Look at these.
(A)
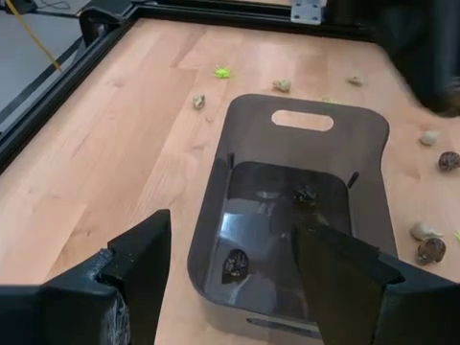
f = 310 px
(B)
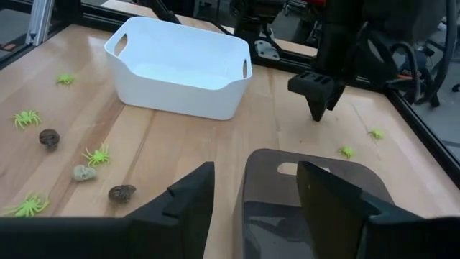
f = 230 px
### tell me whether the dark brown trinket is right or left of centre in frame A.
Right

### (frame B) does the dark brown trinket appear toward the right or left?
Left

